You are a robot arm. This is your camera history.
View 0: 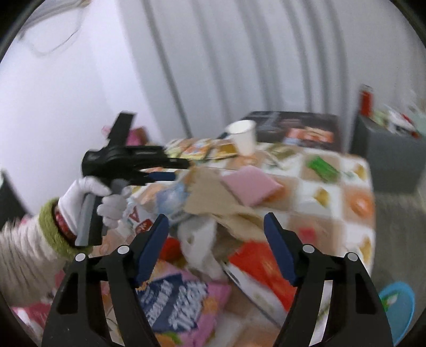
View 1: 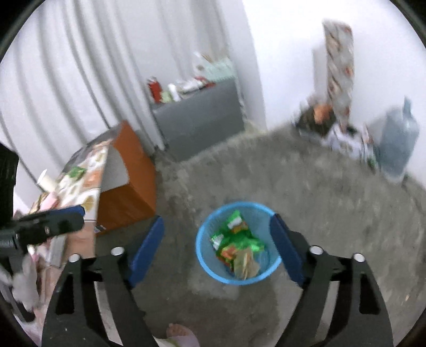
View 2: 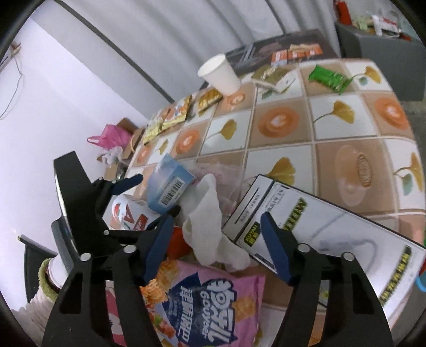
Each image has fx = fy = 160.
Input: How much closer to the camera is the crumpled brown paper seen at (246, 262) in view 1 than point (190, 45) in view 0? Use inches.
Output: 16 in
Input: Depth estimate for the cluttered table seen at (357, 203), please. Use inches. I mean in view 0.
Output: 9 in
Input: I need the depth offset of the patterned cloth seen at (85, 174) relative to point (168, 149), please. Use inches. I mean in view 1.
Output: -34 in
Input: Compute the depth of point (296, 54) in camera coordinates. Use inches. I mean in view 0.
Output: 24 in
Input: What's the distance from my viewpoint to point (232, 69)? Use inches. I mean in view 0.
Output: 36 in
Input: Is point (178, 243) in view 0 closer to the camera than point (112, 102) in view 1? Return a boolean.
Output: true
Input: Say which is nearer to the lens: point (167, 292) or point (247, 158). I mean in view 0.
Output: point (167, 292)
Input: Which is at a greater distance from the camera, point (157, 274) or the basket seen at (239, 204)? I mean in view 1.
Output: point (157, 274)
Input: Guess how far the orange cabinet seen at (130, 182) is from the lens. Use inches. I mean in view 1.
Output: 25 in
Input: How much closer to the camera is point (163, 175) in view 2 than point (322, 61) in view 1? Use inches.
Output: 24 in
